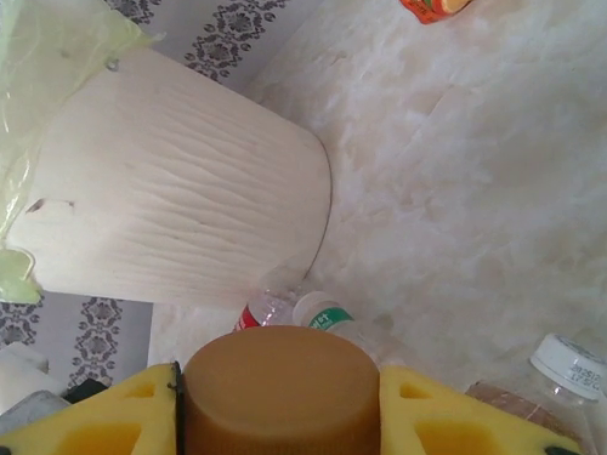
Query: What depth does the camera see the white cap at [559, 358] at?
Result: The depth is 8.6 in.
Query: In the real world, how wide is the white cap at [559, 358]?
Result: Looks like 0.8 in.
